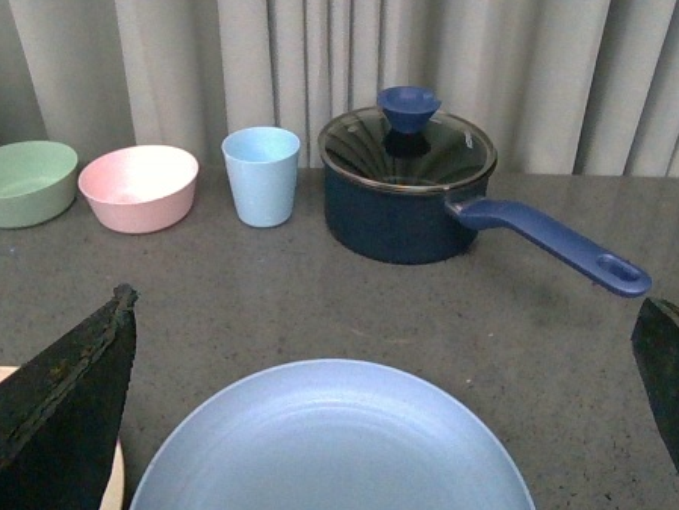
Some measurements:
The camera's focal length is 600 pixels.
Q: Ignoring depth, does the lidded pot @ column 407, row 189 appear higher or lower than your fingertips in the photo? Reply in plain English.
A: In the photo, the lidded pot @ column 407, row 189 appears higher than the fingertips.
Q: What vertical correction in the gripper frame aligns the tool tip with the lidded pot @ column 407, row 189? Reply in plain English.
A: The gripper should go 19.6 cm down.
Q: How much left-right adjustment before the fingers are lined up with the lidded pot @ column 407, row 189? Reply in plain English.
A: It comes to 5.7 cm to the right.
